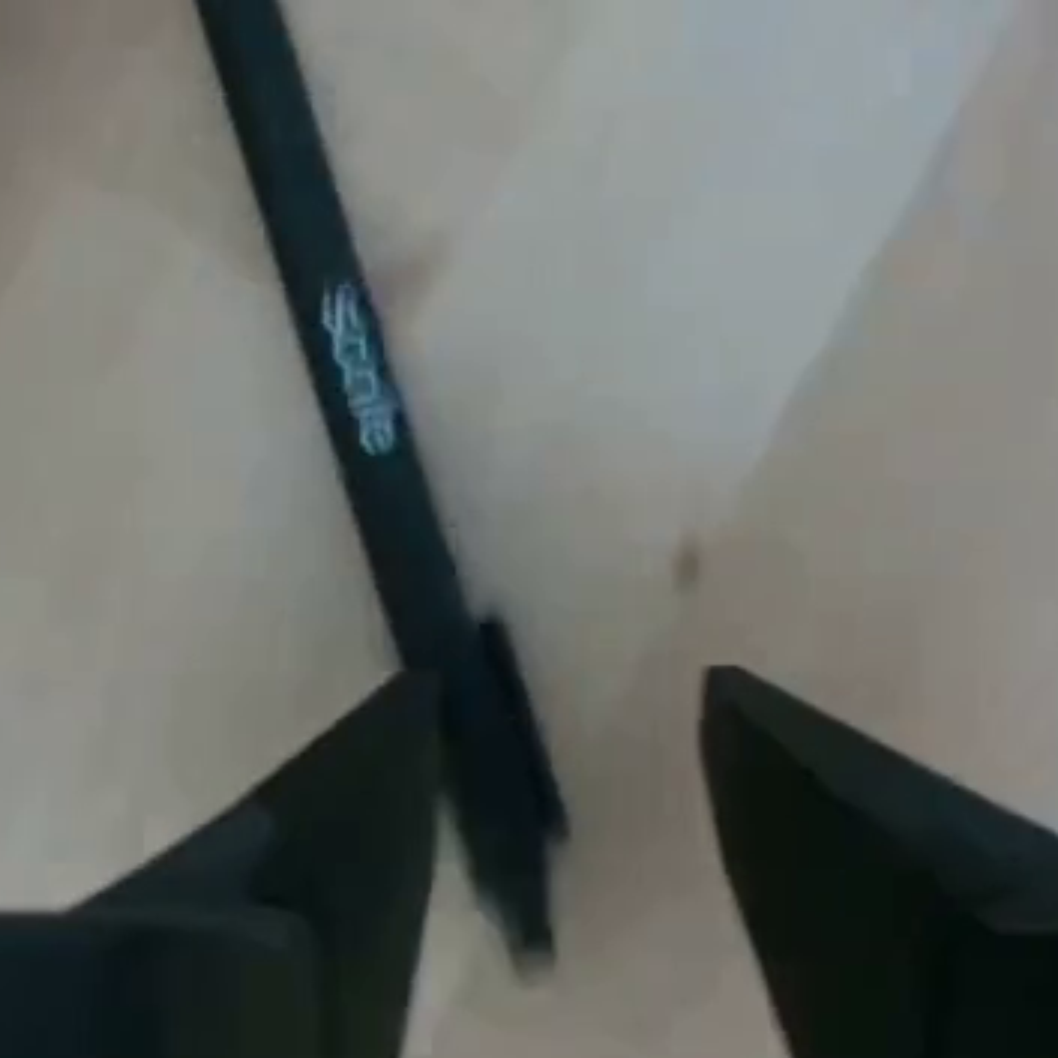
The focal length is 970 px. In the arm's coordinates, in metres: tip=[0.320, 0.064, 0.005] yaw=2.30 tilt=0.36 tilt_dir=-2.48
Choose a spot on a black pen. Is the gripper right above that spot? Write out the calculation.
Black pen: pixel (376, 478)
Spot straight below the gripper: (567, 704)
Error right in the picture ≈ -0.024 m
Error up in the picture ≈ 0.028 m
Picture right, in the arm's axes = (cos(yaw), sin(yaw)) = (cos(2.30), sin(2.30)) = (-0.666, 0.746)
Picture up, in the arm's axes = (-sin(yaw), cos(yaw)) = (-0.746, -0.666)
Move = error right * picture right + error up * picture up = -0.024 * (-0.666, 0.746) + 0.028 * (-0.746, -0.666) = (-0.005, -0.037) m
New position = tip + move = (0.320, 0.064) + (-0.005, -0.037) = (0.315, 0.027) m
Distance to move = sqrt((-0.005)^2 + (-0.037)^2) = 0.037 m
Lined up (within 0.02 m)? 0.037 >= 0.02, so no
